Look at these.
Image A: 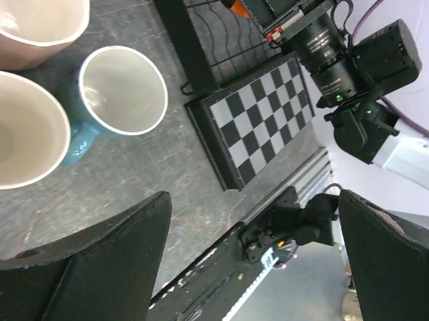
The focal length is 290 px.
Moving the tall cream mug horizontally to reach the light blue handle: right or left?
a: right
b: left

a

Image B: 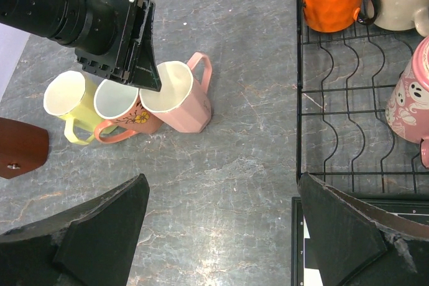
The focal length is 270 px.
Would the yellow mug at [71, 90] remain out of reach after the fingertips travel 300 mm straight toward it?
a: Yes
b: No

a

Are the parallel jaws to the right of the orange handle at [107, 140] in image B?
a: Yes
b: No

a

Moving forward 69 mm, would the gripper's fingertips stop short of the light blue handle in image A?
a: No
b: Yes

b

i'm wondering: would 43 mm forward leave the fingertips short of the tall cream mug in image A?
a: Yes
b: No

a

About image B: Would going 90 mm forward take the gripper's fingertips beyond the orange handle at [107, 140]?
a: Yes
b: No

b

